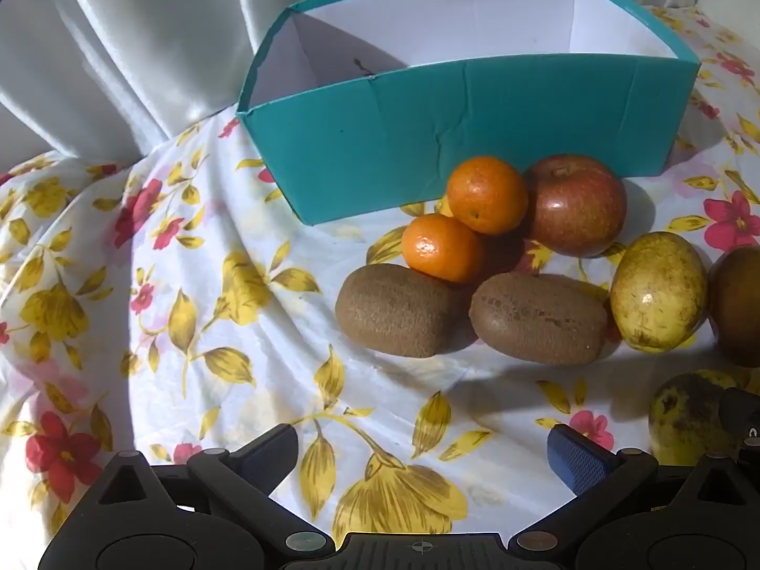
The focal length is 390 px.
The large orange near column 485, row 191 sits 18.8 cm from the camera.
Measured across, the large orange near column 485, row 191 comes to 4.4 cm.
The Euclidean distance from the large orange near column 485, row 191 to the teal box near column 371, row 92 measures 8.0 cm.
